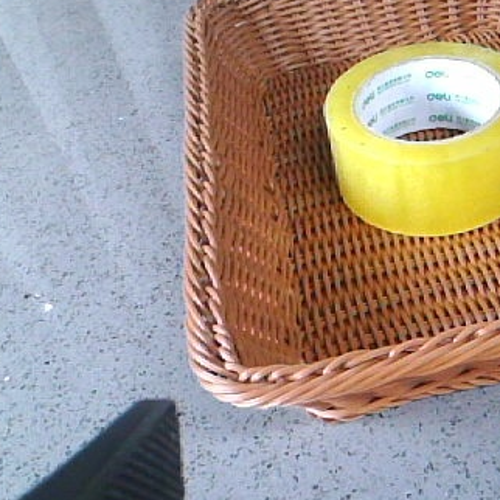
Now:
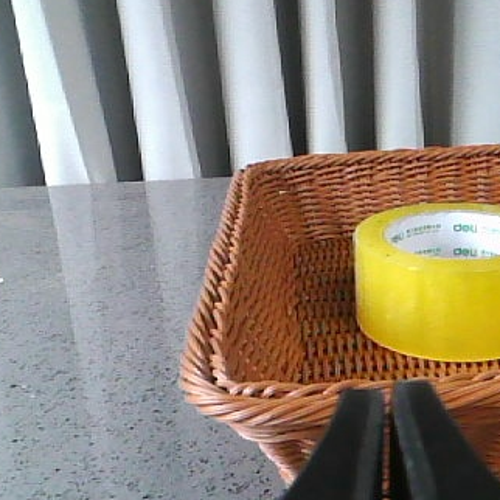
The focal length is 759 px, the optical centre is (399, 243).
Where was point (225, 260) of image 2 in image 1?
[201, 174]
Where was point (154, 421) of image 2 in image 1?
[168, 326]
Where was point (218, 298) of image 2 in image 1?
[204, 239]
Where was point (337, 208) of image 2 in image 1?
[300, 33]
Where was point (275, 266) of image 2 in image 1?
[248, 134]
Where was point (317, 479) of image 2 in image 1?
on the gripper
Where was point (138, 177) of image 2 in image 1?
out of view
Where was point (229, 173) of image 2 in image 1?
out of view
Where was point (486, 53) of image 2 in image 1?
out of view
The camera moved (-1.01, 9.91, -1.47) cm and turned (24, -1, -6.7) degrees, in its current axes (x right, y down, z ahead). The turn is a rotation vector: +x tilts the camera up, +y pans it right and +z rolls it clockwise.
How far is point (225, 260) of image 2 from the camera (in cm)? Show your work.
Match in image 1: (201, 174)
Lens distortion: small
Without the rotation = (201, 174) rotated by (-24, 1, 6.7) degrees = (197, 477)
Disparity in y = 477 - 260 = 217 px
Pixels from centre = 477 - 243 = 234 px
Depth = (focal length * move down - pixels from centre * move ahead) / disparity = (759 * 9.91 - 234 * (-1.47)) / 217 = (7521.69 - (-343.98)) / 217 = 7865.67 / 217 = 36.2 cm
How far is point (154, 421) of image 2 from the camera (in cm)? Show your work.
Match in image 1: (168, 326)
Lens distortion: small
Without the rotation = (168, 326) rotated by (-24, 1, 6.7) degrees = (122, 650)
Disparity in y = 650 - 421 = 229 px
Pixels from centre = 650 - 243 = 407 px
Depth = (focal length * move down - pixels from centre * move ahead) / disparity = (759 * 9.91 - 407 * (-1.47)) / 229 = (7521.69 - (-598.29)) / 229 = 8119.98 / 229 = 35.5 cm
